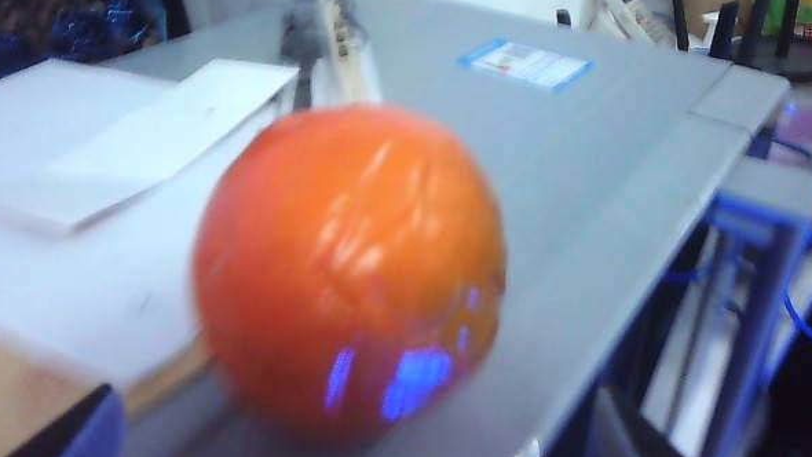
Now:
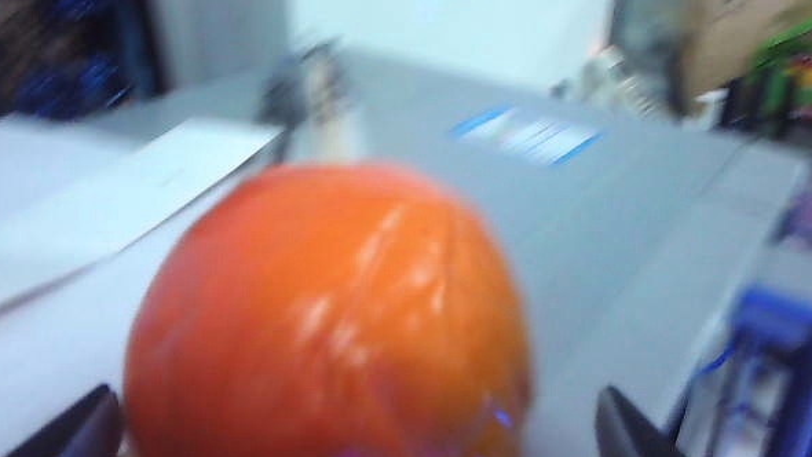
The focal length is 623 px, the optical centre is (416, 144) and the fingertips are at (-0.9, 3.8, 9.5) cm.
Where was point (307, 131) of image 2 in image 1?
[326, 66]
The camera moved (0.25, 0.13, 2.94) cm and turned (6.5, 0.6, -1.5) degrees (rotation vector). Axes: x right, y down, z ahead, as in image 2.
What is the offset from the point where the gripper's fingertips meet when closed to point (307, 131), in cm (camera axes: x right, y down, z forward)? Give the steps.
Same point in image 1: (326, 66)
Lens distortion: small
Corrected for the turn = (326, 66) rotated by (-6.5, -0.6, 1.5) degrees = (321, 135)
Disparity in x = 321 - 307 = 14 px
Pixels from centre = 321 - 416 = -95 px
Depth = (focal length · move right - pixels from centre · move ahead) / disparity = (623 · 0.25 - (-95) · 2.94) / 14 = (155.75 - (-279.3)) / 14 = 435.05 / 14 = 31.1 cm
Right of the camera = (x - centre x) · depth / focal length = (307 - 416) · 31.1 / 623 = -5.4 cm
Down from the camera = (y - centre y) · depth / focal length = (131 - 144) · 31.1 / 623 = -0.6 cm
Offset = (right, down, depth) - fingertips = (-5.4, -0.6, 31.1) - (-0.9, 3.8, 9.5) = (-4.5, -4.4, 21.6) cm
Would the fingertips close on that exact spot? no
